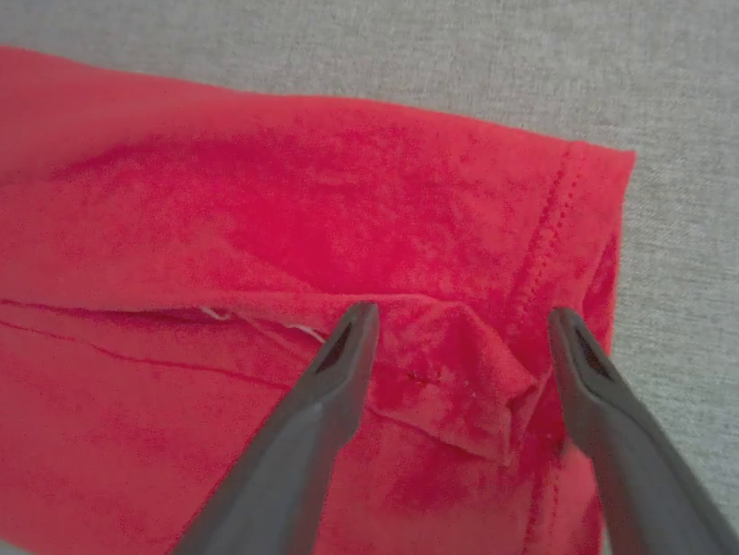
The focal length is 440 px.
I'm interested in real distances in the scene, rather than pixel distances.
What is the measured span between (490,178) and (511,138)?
0.013 metres

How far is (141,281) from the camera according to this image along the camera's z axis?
137 mm

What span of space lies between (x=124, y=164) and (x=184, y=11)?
65 millimetres

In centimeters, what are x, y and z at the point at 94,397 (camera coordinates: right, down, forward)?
(-8.0, 3.5, 14.4)

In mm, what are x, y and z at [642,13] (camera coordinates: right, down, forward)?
(85, -83, 124)

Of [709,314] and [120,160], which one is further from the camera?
[120,160]

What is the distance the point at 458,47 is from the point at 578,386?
0.365 feet

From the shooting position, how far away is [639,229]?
0.112 meters

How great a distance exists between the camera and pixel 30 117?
6.20 inches

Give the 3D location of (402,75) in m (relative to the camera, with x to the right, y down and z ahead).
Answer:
(0.011, -0.064, 0.140)

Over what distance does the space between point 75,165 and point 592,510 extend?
176mm

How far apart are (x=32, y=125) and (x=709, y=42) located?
0.213 metres

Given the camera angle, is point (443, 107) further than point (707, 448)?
Yes

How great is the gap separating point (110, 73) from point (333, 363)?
13.4 centimetres

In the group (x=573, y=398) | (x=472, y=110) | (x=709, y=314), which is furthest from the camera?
(x=472, y=110)

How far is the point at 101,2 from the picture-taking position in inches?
7.03

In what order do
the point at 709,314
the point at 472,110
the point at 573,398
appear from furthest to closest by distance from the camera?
the point at 472,110
the point at 709,314
the point at 573,398

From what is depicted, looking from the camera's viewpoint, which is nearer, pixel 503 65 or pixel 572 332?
pixel 572 332

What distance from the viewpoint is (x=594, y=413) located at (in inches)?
2.85

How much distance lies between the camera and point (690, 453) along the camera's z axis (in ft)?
0.328

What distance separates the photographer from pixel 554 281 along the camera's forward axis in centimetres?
10.8

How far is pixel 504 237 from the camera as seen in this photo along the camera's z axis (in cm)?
11.3

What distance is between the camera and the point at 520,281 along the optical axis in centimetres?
11.1
